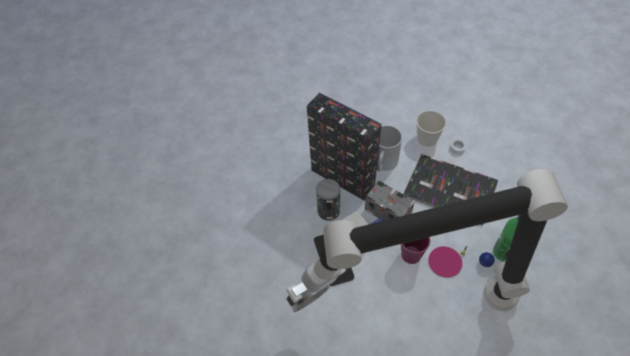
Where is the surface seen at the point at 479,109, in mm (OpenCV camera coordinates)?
(535, -223, 1672)

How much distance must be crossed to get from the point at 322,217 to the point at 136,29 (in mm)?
1105

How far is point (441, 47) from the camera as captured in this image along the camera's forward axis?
1844 mm

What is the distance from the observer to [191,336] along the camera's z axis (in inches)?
50.56

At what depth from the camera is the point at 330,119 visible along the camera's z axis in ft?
4.261

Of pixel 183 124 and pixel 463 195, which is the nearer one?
pixel 463 195

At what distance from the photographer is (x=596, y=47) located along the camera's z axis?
5.953 ft

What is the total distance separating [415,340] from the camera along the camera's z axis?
1257 millimetres

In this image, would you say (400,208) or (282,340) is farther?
(400,208)

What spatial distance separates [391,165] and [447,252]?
0.308m

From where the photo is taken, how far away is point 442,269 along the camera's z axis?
1.356m

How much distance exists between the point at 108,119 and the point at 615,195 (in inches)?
62.26

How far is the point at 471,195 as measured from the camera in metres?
1.475

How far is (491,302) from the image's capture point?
1282mm

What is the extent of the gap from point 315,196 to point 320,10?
85.7 cm

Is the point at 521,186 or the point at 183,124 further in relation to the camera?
the point at 183,124

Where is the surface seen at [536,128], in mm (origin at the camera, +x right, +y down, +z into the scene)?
(696, -155, 1618)
